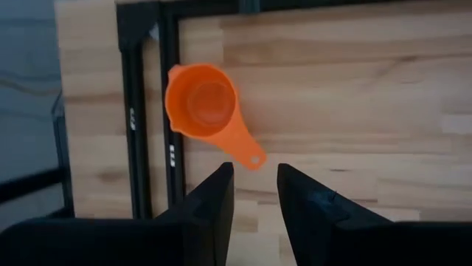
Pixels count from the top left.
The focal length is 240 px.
[request] how far ahead along the gripper direction is the orange cup located at column 206, row 111
In metres, please. A rough figure will do. Tell me briefly.
[reply] 0.22 metres from the fingertips.
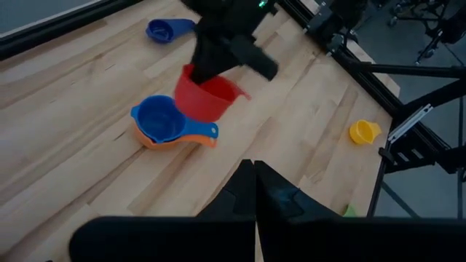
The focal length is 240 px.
[request] how far ahead along the gripper direction is the orange cup located at column 187, row 138
In metres, please. A rough figure will do. Tell me briefly.
[reply] 0.26 metres from the fingertips.
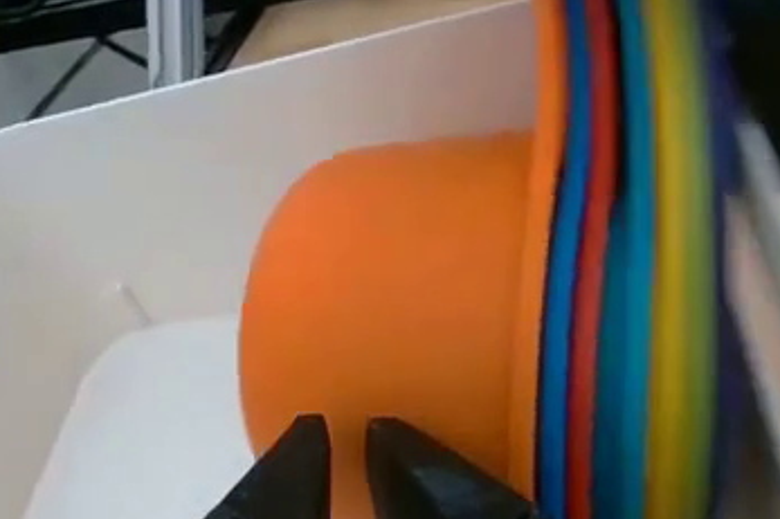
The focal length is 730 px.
[request] how far ahead along the gripper direction is the white tub located at column 30, row 290
In metres, please. A rough figure will do. Tell me briefly.
[reply] 0.11 metres from the fingertips.
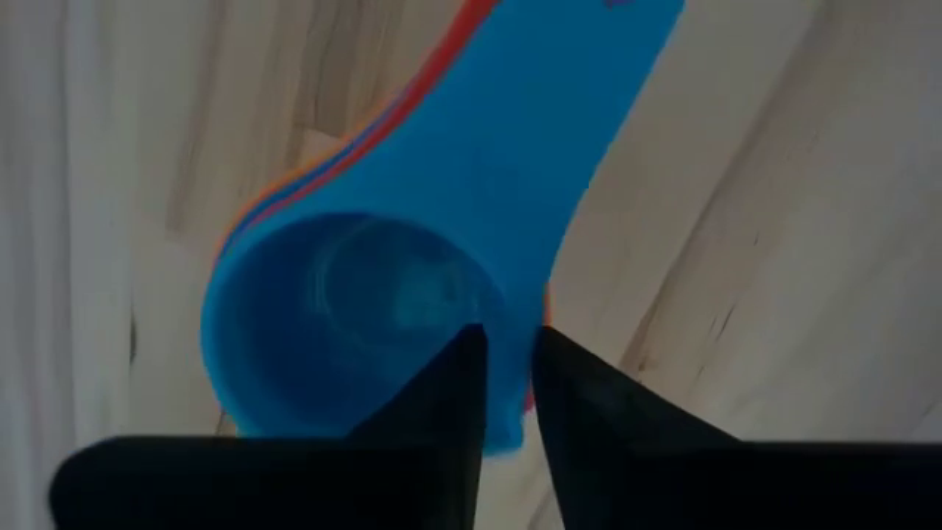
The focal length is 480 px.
[request] how far ahead along the gripper direction is the bright blue cup located at column 353, row 308
In metres, please. A rough figure will do. Tell me briefly.
[reply] 0.04 metres from the fingertips.
